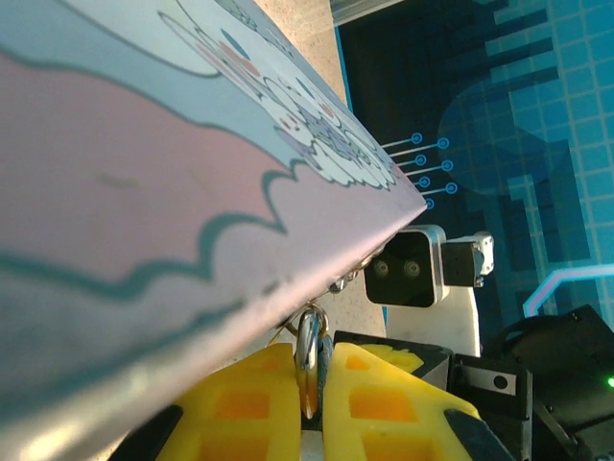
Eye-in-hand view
Operator: Determine whether the spot at pixel x=466, y=37 or the padlock at x=324, y=351 is closer to the camera.
Robot: The padlock at x=324, y=351
Operator: distance from the spot at pixel x=469, y=222 to the padlock at x=324, y=351?
Robot: 56.1 cm
Operator: Is the spot at pixel x=249, y=389 in front of the spot at pixel x=469, y=222, as seen from the camera? Return a boolean.
Robot: True
Operator: is the spot at pixel x=498, y=140 further away than 30 cm from cam
Return a boolean.
Robot: True
Operator: Checking: how far is the spot at pixel x=455, y=381 from my camera right now?
Robot: 18.4 cm
Operator: Compute the depth of the spot at pixel x=460, y=221 in camera coordinates.
Robot: 59.1 cm
Operator: Is the separation between the spot at pixel x=555, y=296 and the camera under 90 cm? Return a boolean.
Robot: True
Operator: For the log: distance between the spot at pixel x=466, y=37 and the spot at pixel x=555, y=296?
Robot: 41.6 cm
